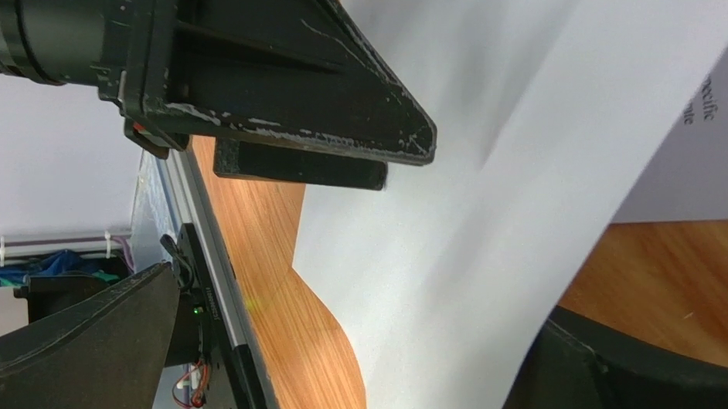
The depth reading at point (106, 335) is 95 millimetres.
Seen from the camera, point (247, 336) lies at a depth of 383 millimetres.
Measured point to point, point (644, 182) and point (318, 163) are 127 millimetres apart.
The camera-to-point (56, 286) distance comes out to 358 millimetres.
